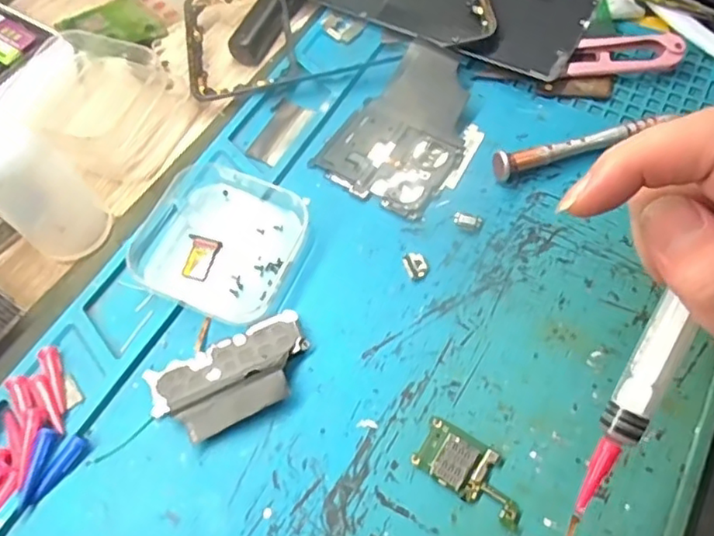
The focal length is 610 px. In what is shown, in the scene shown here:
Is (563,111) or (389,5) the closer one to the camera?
(563,111)

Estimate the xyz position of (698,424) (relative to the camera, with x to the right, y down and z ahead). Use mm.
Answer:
(126, 58, 216)

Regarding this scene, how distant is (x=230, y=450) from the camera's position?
0.23 meters

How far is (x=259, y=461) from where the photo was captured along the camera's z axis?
0.23 metres

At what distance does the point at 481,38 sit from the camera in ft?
1.00

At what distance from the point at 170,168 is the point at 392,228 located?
12.0 cm

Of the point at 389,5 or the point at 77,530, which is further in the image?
the point at 389,5

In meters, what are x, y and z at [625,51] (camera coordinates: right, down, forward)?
(0.137, -0.110, 0.301)

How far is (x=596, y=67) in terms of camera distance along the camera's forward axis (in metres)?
0.29

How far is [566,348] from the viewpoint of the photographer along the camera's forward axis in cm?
23.6

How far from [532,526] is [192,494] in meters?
0.12

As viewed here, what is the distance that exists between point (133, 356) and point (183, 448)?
4.5 centimetres

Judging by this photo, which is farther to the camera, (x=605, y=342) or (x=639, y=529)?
(x=605, y=342)

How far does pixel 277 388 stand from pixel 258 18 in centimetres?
20.7

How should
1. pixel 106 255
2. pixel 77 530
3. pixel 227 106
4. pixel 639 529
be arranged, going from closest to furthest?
pixel 639 529
pixel 77 530
pixel 106 255
pixel 227 106

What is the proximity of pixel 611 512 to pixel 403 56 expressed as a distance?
225 mm

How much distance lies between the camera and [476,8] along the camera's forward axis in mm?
315

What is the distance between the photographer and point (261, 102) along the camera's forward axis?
0.31m

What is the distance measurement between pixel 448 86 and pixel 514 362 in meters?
0.14

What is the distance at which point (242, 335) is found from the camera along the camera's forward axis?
0.25 metres

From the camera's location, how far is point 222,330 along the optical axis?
252 millimetres

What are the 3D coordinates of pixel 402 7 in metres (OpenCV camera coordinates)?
(0.025, -0.140, 0.327)

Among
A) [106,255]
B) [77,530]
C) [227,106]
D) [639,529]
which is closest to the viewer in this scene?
[639,529]
